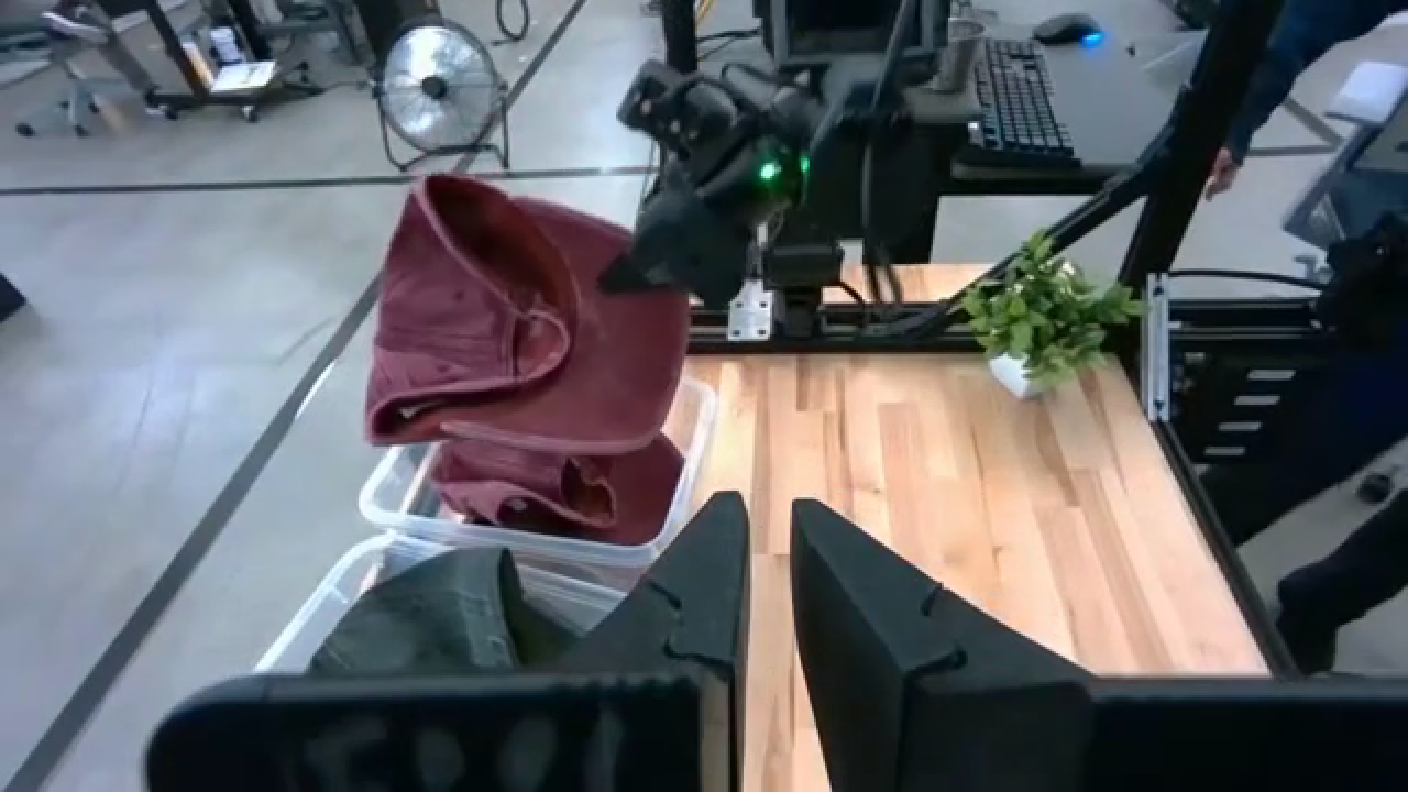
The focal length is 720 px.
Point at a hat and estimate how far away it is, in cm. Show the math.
Location: (524, 361)
Endpoints: (380, 305), (684, 341)
Size in the image = √((684 − 380)² + (341 − 305)²) = 306 px
Actual size ≈ 19.7 cm
Distance = focal length × actual size / size in the image = 720 × 19.7 / 306 = 46.4 cm
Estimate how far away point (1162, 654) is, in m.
0.560
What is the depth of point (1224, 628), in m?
0.573
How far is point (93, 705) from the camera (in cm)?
147.7
